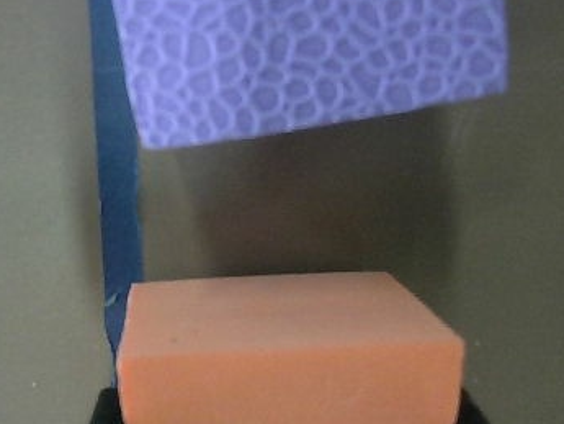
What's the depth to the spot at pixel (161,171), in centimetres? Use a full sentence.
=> The spot at pixel (161,171) sits 18.7 centimetres from the camera.
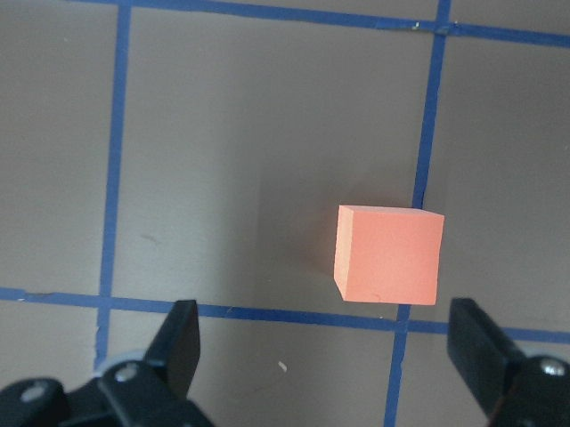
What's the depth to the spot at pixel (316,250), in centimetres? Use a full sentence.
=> The spot at pixel (316,250) sits 33.6 centimetres from the camera.
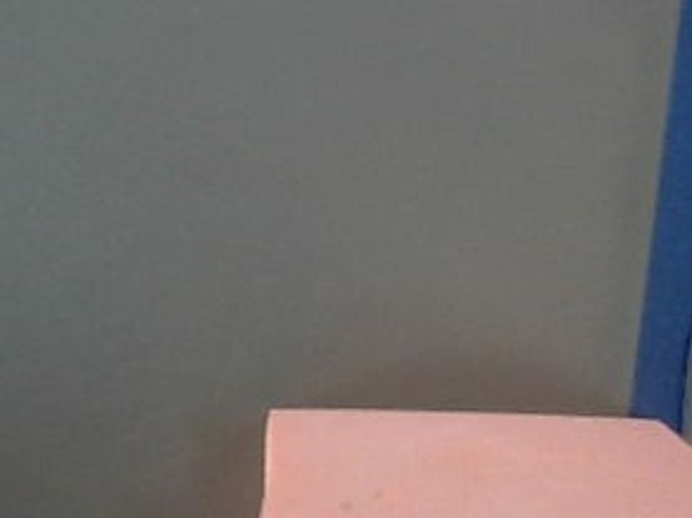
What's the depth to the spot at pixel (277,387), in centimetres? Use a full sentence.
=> The spot at pixel (277,387) sits 18.1 centimetres from the camera.
